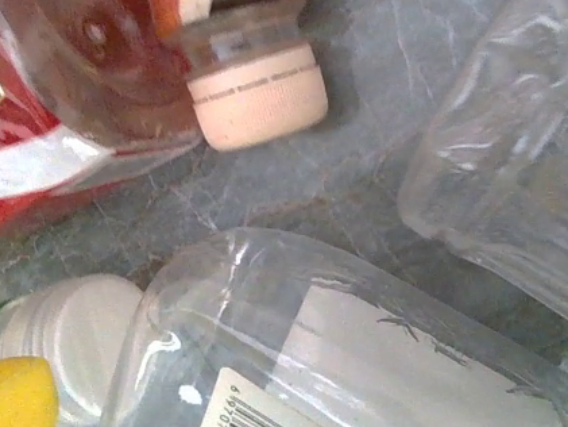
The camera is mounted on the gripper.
> What depth would a depth sensor at the camera report for pixel 242,11 (inches)? Leave out the unit.
4.4
> Can you measure pixel 374,127 to pixel 149,57 (inches)? Leave out the unit.
2.3
> Camera distance of pixel 549,246 (inches)? Leave out the unit.
5.0
> how far away is pixel 142,107 from the camera in this shot
I need it in inches. Leave out the unit.
4.6
